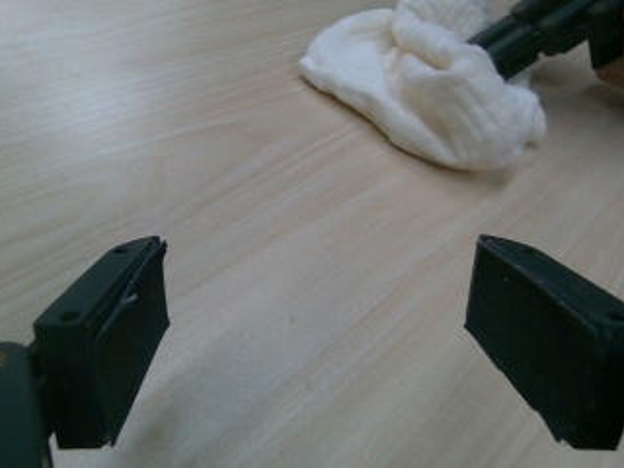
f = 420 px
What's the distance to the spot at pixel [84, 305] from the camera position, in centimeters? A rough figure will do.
7 cm
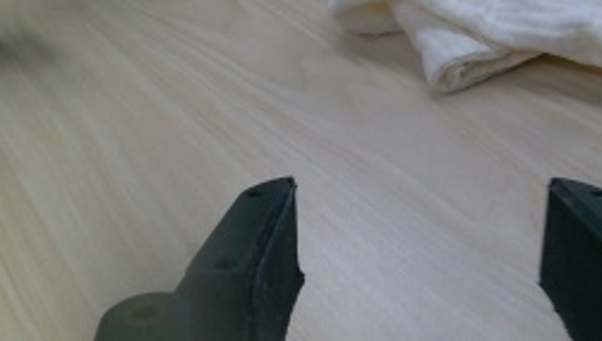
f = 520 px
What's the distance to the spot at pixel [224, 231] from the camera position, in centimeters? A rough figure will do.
8 cm
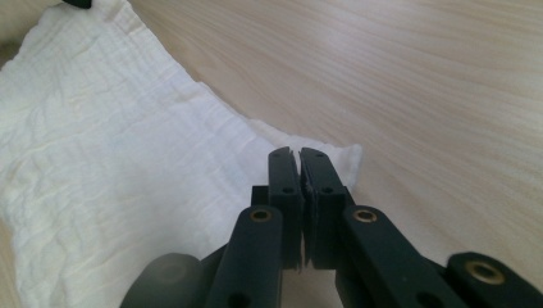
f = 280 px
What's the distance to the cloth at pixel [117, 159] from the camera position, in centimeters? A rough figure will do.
17 cm
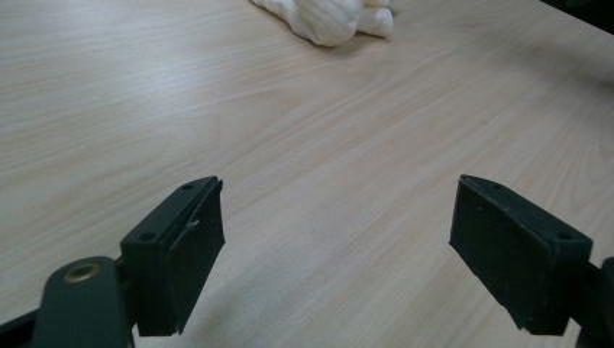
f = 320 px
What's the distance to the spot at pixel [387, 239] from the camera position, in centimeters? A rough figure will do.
16 cm
